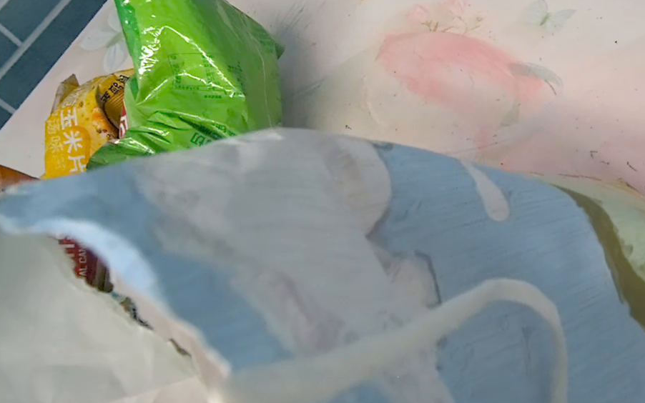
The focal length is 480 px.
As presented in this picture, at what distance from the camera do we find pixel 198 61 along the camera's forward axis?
396 mm

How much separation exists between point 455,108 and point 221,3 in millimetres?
202

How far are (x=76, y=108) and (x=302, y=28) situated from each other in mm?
211

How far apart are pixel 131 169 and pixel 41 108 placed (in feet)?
2.077

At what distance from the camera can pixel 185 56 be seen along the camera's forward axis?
15.59 inches

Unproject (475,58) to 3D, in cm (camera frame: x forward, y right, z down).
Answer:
(42.8, 14.1, -12.3)

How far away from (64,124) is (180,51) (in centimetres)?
16.4

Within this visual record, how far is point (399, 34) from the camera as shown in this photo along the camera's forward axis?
48.0cm

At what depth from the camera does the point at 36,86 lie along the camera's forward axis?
71.7cm

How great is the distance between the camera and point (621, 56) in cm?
36.3

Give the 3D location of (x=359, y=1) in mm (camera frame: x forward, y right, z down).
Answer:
(526, 45, -194)

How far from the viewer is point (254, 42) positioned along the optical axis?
0.439m

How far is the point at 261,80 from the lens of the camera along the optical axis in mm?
423

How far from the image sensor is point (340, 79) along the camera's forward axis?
0.483 meters

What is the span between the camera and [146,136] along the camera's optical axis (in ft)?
1.268

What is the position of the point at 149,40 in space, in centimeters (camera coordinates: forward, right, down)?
(39.5, -11.0, -10.4)
